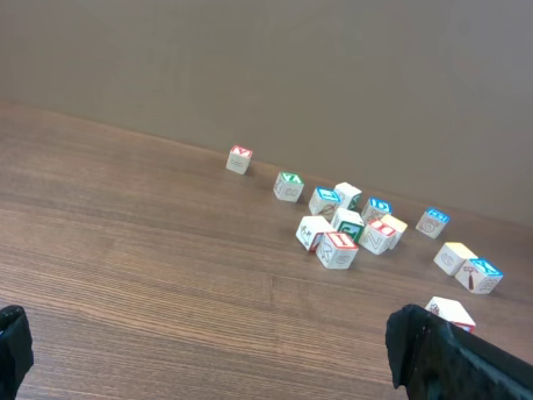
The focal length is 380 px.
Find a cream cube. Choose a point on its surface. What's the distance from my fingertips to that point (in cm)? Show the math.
Where the fingertips would meet: pixel (212, 325), depth: about 9.5 cm
Cream cube: pixel (314, 227), depth: about 43.9 cm
Forward = object depth - fingertip depth = 43.9 - 9.5 = 34.4 cm
Right of the fingertips: about 11.4 cm
Down from the fingertips: about 0.7 cm
Total distance = sqrt(forward^2 + right^2 + down^2) = sqrt(34.4^2 + 11.4^2 + 0.7^2) = 36.2 cm
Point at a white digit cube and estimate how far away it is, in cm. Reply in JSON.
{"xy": [288, 185], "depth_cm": 53.0}
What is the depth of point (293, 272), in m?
0.404
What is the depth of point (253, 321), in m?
0.330
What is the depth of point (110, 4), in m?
0.530
